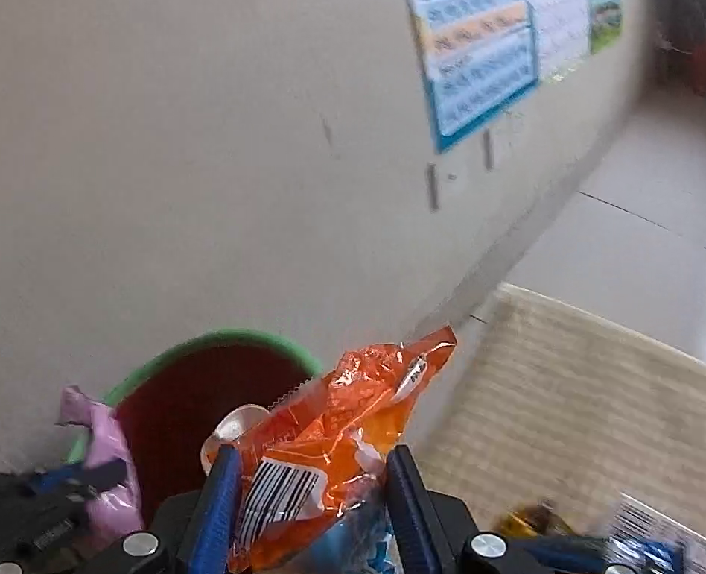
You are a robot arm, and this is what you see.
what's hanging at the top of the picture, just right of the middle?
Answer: a poster with blue edges
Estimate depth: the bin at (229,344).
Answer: Looks like 36.9 cm.
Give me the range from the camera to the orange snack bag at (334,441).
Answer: The depth is 11.4 cm.
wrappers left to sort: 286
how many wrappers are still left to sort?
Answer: 286 wrappers
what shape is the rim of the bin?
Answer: the rim is round.
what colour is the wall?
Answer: the wall is a dull beige-grey.
